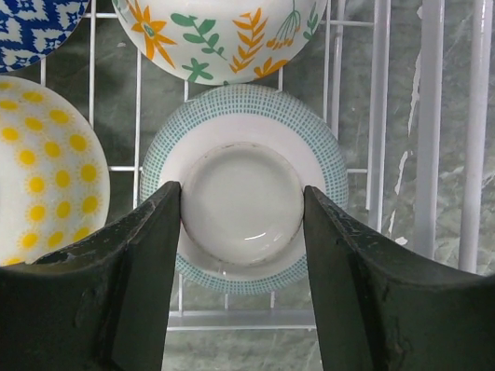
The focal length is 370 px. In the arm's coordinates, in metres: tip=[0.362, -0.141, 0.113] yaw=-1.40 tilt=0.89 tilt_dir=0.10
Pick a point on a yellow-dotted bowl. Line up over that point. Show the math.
Yellow-dotted bowl: pixel (30, 180)
Spot straight below the gripper: (251, 195)
Gap right in the picture ≈ -0.094 m
Gap up in the picture ≈ 0.006 m
Picture right, in the arm's axes = (cos(yaw), sin(yaw)) = (cos(-1.40), sin(-1.40)) = (0.170, -0.985)
Picture up, in the arm's axes = (-sin(yaw), cos(yaw)) = (0.985, 0.170)
Move = gap right × picture right + gap up × picture up = -0.094 × (0.170, -0.985) + 0.006 × (0.985, 0.170) = (-0.010, 0.094) m
New position = tip + move = (0.362, -0.141) + (-0.010, 0.094) = (0.352, -0.047) m
Length of the move = √((-0.010)² + 0.094²) = 0.095 m
Already lined up (within 0.02 m)? 0.095 ≥ 0.02, so no
